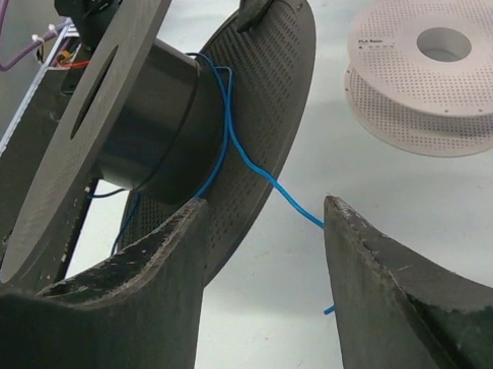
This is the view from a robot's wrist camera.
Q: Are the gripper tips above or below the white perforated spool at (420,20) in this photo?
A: below
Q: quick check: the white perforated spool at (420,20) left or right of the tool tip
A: right
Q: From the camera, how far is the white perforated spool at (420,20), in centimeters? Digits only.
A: 47.5
